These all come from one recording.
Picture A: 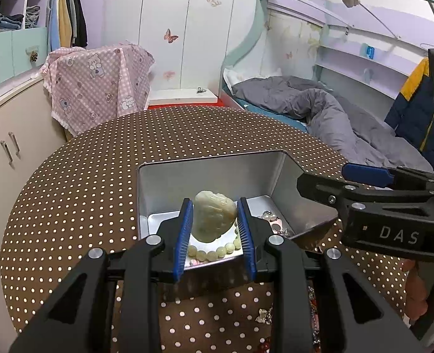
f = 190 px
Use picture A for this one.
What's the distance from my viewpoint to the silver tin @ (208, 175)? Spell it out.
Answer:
Eighteen centimetres
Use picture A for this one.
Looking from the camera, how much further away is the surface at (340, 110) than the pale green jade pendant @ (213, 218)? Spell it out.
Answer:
Seventy-four centimetres
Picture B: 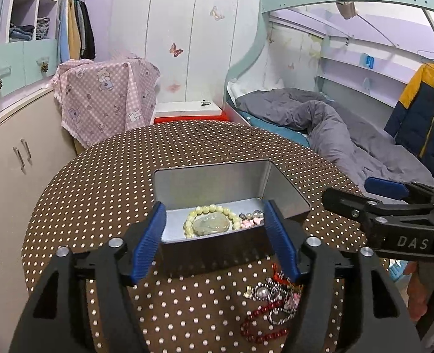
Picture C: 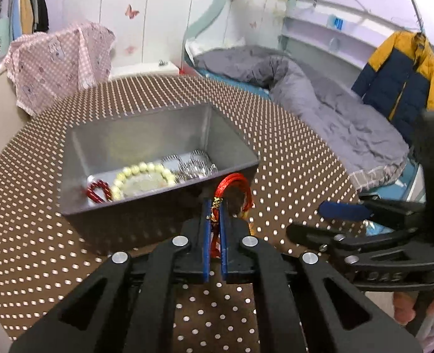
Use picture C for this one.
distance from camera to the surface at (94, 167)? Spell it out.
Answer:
Seventeen centimetres
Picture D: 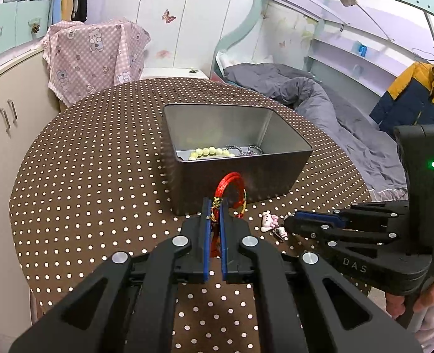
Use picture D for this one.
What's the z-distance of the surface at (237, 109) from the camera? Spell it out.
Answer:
Twenty-two centimetres
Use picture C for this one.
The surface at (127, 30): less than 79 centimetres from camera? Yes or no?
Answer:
No
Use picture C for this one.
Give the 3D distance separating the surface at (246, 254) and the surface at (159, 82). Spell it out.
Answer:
Forty centimetres
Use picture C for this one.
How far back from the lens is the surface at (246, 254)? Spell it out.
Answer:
Eight centimetres
